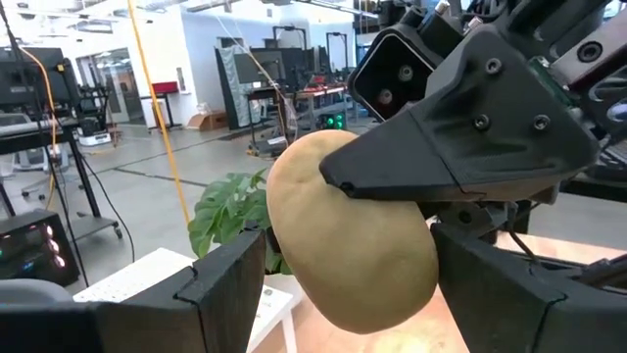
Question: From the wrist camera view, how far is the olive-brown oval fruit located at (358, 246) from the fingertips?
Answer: 22 mm

